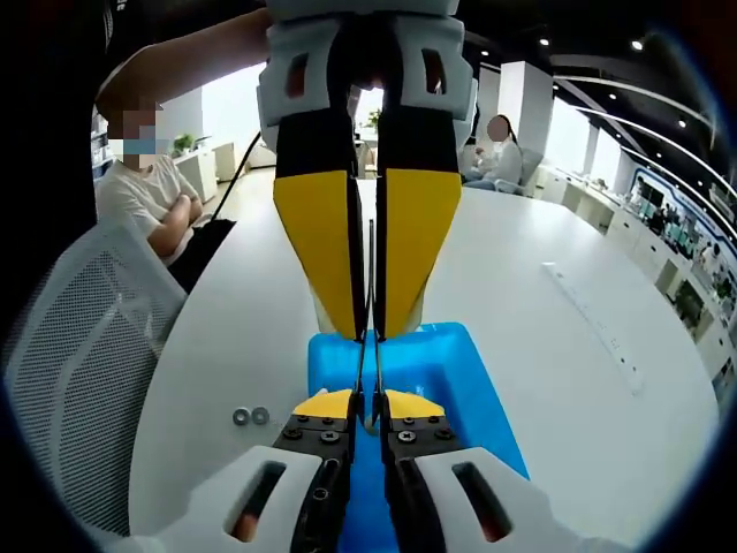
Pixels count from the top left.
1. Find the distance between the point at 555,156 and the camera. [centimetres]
298.0
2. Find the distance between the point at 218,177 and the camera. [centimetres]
319.3
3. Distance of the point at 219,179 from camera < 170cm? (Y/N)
N
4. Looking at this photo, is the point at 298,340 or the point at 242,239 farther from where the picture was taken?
point at 242,239
